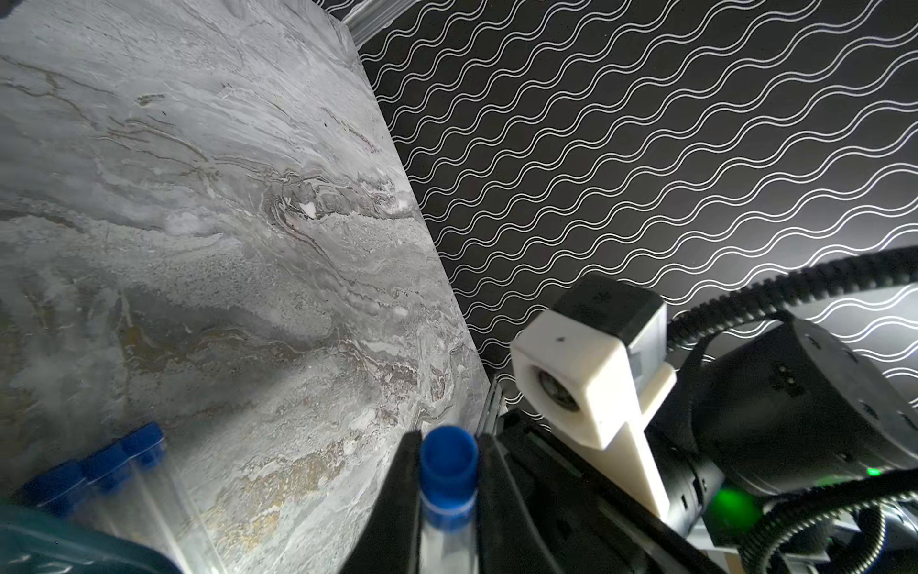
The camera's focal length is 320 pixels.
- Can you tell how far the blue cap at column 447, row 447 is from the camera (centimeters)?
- The blue cap at column 447, row 447 sits about 7.7 centimeters away.
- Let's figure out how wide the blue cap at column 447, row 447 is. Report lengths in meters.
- The blue cap at column 447, row 447: about 0.013 meters.
